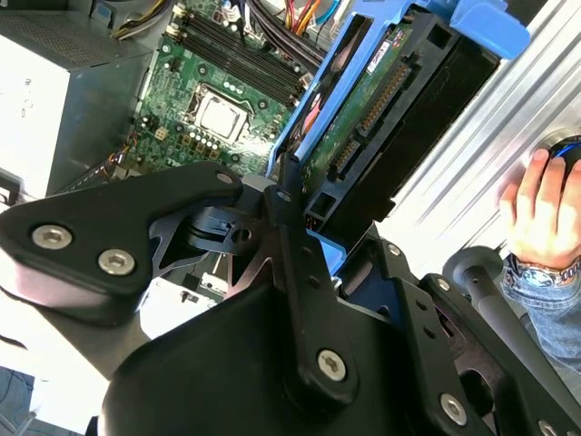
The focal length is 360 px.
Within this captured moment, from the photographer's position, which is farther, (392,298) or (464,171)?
(464,171)

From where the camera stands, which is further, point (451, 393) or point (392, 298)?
point (392, 298)

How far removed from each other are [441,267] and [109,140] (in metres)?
0.469

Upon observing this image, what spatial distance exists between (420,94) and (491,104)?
364mm

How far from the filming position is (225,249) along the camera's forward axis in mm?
119

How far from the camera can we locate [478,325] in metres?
0.106

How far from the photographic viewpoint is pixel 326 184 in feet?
0.412

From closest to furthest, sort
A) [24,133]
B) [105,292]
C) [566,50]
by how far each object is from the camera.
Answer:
[105,292], [24,133], [566,50]

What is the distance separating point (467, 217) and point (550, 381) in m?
0.207

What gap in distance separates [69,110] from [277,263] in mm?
291

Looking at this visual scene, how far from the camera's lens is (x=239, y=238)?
4.65 inches

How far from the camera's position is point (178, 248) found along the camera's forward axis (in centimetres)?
11.2

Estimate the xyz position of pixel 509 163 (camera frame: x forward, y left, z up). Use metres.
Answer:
(0.435, -0.268, 0.063)

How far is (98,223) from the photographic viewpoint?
0.072m

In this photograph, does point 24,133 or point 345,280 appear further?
point 24,133

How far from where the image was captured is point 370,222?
133mm

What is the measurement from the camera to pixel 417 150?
0.371 feet

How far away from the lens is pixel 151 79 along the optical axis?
1.331ft

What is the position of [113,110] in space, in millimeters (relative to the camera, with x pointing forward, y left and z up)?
(376, 186, 111)

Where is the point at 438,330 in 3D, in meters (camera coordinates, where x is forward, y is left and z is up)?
(0.088, -0.037, -0.028)

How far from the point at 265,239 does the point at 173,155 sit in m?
0.380

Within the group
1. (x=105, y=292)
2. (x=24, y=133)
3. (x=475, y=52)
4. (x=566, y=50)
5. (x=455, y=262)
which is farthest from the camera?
(x=455, y=262)

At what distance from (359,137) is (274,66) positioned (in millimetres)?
300
